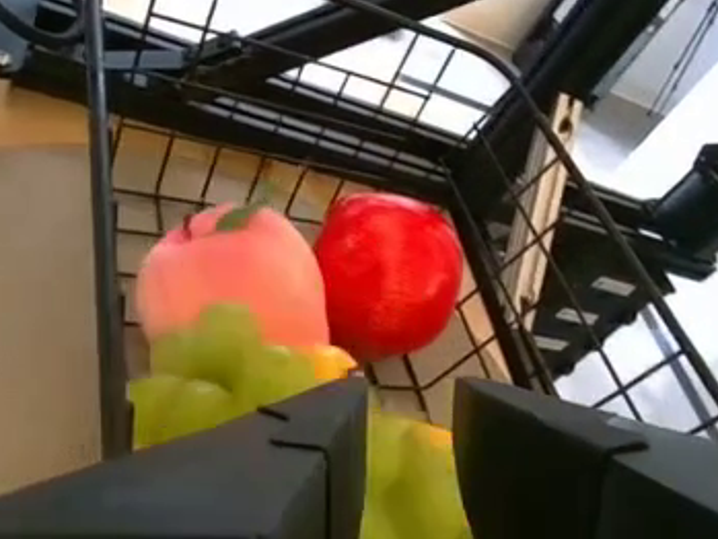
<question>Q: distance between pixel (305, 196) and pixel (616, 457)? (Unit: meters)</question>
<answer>0.384 m</answer>
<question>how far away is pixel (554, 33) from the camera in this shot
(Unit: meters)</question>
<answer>0.421 m</answer>
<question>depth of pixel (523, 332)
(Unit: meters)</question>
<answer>0.414 m</answer>
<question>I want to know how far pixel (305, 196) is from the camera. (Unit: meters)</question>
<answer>0.435 m</answer>
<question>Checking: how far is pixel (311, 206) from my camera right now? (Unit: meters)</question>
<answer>0.431 m</answer>
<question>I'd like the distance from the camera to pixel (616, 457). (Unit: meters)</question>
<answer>0.061 m</answer>
